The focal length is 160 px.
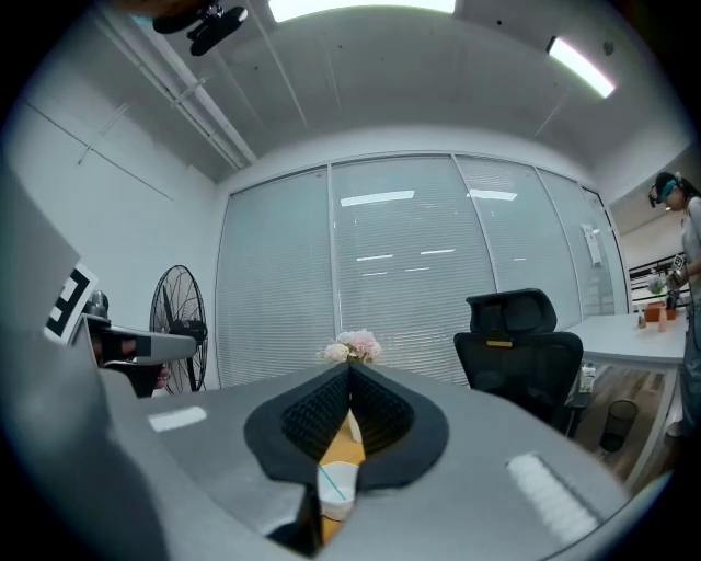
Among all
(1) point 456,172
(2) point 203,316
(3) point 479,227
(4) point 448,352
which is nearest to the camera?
(2) point 203,316

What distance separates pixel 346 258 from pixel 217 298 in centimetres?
121.1

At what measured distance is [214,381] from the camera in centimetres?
108.1

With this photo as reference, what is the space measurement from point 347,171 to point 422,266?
39.83 inches

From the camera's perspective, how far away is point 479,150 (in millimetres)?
1160

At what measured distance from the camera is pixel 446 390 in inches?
2.53

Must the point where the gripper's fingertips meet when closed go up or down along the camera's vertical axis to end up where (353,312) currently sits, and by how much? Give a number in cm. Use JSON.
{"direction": "down", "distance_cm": 15.9}

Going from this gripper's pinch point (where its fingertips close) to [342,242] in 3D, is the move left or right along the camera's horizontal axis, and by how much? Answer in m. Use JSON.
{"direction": "left", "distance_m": 0.045}

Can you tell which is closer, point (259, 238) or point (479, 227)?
point (479, 227)

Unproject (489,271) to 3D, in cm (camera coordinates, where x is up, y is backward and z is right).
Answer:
(6.4, -97.2, 98.6)

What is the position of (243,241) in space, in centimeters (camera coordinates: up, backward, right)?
(34.2, -130.7, -93.7)

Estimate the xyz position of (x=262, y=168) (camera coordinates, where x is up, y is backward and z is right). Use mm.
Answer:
(1183, -1439, -921)

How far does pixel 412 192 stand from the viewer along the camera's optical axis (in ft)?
3.805

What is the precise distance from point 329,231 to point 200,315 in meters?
0.950

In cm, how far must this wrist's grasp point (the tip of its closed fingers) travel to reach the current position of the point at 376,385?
3.5

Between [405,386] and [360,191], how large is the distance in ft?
4.519

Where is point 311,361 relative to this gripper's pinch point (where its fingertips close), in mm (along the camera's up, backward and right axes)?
(-493, -935, -249)

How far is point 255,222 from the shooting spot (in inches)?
52.04

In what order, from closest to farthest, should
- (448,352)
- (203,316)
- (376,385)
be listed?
(376,385) → (203,316) → (448,352)

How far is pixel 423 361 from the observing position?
3.076 feet

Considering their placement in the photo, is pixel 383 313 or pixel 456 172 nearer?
pixel 383 313

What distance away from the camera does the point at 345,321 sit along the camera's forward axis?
3.470ft

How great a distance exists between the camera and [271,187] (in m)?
1.377

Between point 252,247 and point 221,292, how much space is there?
1.617 ft

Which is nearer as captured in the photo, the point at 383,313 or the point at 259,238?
the point at 383,313

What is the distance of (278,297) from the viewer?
115.9 cm

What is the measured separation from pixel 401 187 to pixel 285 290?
46.82 inches
